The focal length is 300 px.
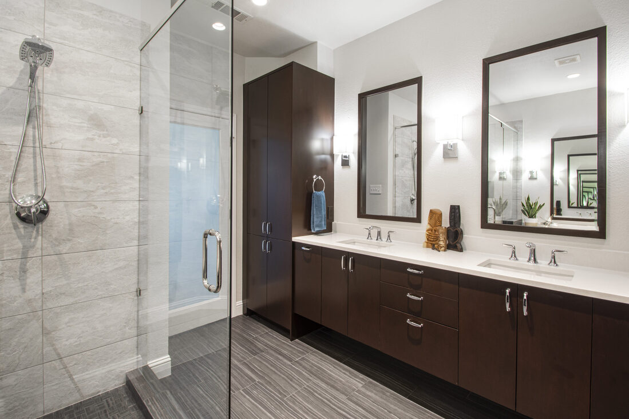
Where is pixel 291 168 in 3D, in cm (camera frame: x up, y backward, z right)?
(37, -269, -21)

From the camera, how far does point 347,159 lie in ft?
9.76

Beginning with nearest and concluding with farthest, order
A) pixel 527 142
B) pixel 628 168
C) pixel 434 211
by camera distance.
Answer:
pixel 628 168
pixel 527 142
pixel 434 211

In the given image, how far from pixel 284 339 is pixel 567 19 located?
3120mm

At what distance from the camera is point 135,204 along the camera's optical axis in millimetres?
2012

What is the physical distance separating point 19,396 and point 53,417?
0.23m

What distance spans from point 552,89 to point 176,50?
2.22 m

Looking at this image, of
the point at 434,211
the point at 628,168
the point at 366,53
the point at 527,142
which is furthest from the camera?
the point at 366,53

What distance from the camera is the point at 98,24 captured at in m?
1.82

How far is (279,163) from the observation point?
9.18ft

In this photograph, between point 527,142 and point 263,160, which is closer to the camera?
point 527,142

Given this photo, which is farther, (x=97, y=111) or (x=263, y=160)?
(x=263, y=160)

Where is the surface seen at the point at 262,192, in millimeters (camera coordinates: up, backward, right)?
(168, -3014, -522)

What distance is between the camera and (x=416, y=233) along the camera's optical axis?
2508 mm

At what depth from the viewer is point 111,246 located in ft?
6.33

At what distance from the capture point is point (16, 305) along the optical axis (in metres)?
1.61

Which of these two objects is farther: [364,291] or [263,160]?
[263,160]

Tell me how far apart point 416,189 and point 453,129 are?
544 millimetres

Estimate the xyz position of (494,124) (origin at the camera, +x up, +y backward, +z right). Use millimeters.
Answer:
(596, -2092, 1264)

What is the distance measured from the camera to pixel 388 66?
8.79ft

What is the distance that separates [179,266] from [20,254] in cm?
95

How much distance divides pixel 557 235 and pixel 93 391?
3069mm

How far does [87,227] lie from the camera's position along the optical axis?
183 cm
